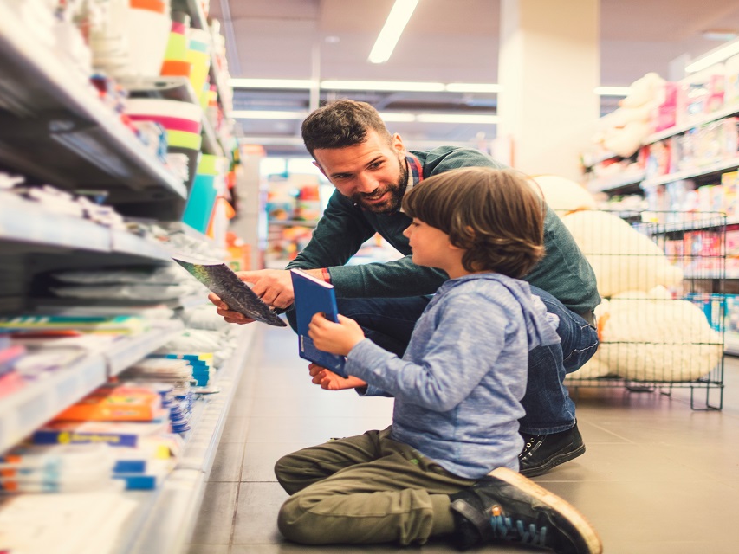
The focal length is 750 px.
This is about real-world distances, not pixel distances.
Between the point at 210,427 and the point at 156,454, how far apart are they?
1.82 ft

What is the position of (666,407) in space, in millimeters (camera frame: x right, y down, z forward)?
(1248, 548, 3197)

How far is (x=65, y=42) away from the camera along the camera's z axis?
998mm

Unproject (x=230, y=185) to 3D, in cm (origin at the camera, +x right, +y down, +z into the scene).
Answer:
(-95, -62, 510)

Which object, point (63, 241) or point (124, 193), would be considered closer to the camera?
point (63, 241)

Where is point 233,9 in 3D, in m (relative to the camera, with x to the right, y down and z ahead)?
(-1.51, -2.96, 8.27)

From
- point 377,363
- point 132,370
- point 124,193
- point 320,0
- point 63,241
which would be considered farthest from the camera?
point 320,0

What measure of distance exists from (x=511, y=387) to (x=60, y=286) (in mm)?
1027

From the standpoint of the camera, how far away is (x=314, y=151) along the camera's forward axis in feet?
6.70

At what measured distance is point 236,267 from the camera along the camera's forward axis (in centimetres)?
423

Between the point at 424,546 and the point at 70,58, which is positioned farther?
the point at 424,546

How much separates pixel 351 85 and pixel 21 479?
1060cm

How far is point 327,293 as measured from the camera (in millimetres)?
1414

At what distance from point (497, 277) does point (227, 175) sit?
3.14 m

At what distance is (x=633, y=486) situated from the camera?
196cm

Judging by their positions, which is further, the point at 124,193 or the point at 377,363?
the point at 124,193

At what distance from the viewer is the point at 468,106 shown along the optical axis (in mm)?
13572

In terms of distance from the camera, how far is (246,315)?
1.80m

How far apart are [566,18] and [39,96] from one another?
20.2 ft

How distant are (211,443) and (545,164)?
210 inches

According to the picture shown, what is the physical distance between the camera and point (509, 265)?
1527 millimetres

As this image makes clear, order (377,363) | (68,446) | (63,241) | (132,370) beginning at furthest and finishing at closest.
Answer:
(132,370) > (377,363) > (68,446) > (63,241)

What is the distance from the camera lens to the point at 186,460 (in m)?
1.46
